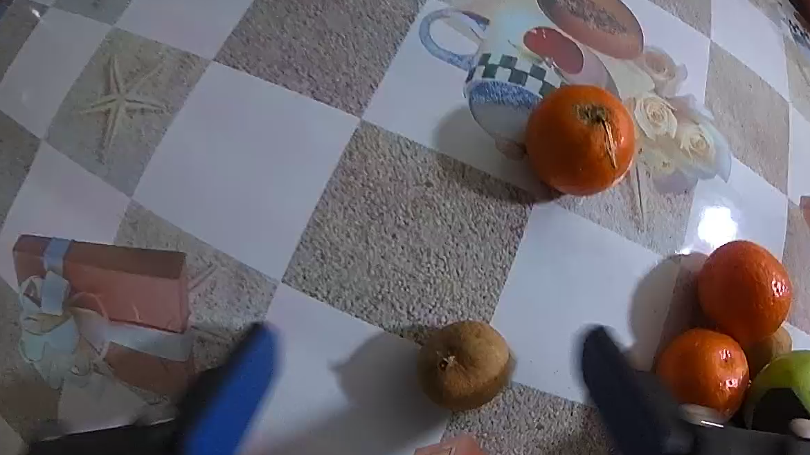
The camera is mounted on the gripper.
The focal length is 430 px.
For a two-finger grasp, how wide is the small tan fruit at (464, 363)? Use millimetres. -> 26 millimetres, roughly.
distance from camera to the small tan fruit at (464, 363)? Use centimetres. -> Close to 10.7 centimetres.
